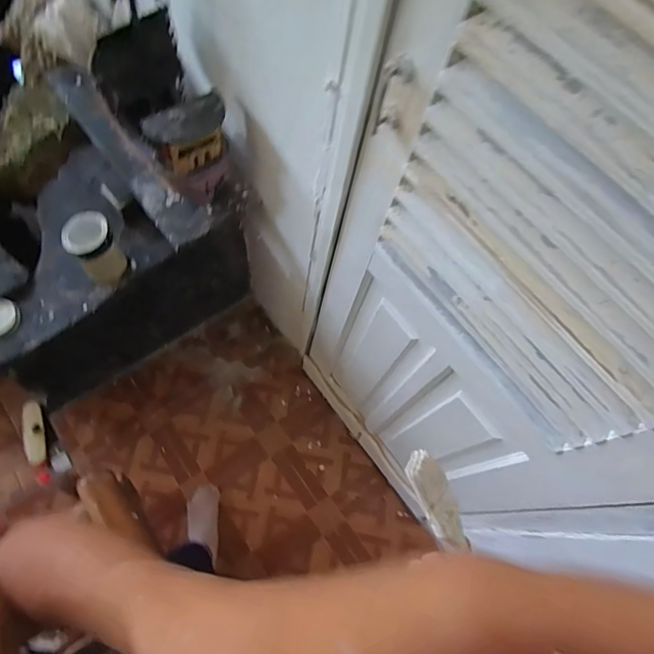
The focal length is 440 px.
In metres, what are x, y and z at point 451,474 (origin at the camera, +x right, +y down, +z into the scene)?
(0.263, 0.329, 0.991)

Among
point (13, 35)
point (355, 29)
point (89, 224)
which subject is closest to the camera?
point (355, 29)

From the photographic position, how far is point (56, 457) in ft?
4.46

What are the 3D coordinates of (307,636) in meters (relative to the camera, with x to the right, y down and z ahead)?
(-0.005, 0.081, 0.109)

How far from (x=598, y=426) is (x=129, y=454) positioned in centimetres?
130.1

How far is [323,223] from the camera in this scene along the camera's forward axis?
3.023 feet

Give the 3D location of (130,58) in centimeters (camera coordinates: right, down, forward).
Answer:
(-39.6, -52.6, 88.9)

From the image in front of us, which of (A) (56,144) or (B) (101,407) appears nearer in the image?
(A) (56,144)

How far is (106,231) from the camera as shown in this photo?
1005 mm

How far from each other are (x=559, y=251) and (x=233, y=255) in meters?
1.13

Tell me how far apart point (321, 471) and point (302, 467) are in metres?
0.06

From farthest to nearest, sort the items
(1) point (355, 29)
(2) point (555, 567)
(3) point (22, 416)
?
(3) point (22, 416) → (2) point (555, 567) → (1) point (355, 29)

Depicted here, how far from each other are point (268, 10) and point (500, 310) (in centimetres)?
57.7

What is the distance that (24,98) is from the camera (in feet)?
4.22

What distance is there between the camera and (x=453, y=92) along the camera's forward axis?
53.9cm

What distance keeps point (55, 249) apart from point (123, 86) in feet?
1.50

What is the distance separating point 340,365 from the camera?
1304 millimetres

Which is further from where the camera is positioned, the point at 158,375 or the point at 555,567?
the point at 158,375

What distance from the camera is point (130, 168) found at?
3.662 feet

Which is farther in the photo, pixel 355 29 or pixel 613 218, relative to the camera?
pixel 355 29

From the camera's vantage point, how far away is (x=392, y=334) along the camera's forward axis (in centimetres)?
95.1

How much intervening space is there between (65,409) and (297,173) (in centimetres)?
113.9

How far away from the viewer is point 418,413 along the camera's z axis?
107.9 cm
